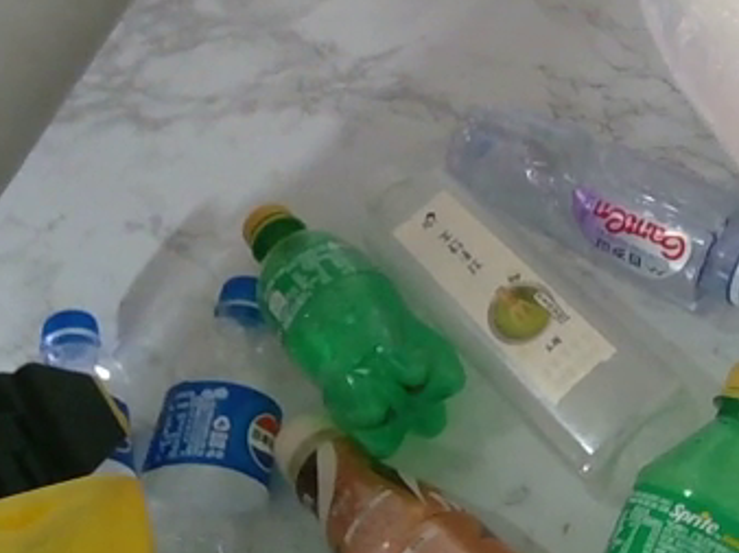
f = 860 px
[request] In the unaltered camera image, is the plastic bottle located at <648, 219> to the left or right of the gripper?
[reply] right
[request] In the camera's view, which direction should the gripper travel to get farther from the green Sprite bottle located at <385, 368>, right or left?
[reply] right
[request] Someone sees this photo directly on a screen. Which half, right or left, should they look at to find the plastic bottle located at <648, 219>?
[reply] right
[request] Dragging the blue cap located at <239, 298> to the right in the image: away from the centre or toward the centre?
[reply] toward the centre
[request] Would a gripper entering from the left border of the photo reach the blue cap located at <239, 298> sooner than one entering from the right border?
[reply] yes
